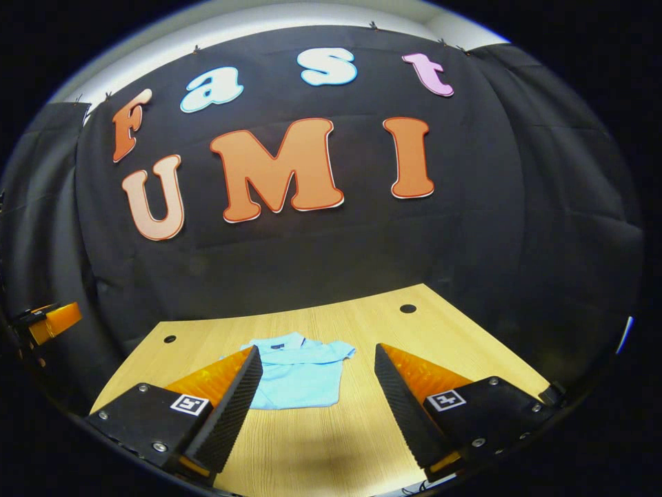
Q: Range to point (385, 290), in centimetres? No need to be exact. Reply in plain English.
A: In this image, the depth of point (385, 290) is roughly 79 centimetres.
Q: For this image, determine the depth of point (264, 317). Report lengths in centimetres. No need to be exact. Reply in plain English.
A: The estimated depth of point (264, 317) from the camera is 73 centimetres.
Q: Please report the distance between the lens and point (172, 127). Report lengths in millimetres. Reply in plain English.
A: Relative to the camera, point (172, 127) sits at a depth of 438 millimetres.
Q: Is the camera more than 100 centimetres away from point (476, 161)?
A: no
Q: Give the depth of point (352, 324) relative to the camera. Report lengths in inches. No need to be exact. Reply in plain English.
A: The range from the camera to point (352, 324) is 25 inches.
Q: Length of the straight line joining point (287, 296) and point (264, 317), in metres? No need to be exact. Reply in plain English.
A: Between point (287, 296) and point (264, 317), the distance is 0.13 metres.
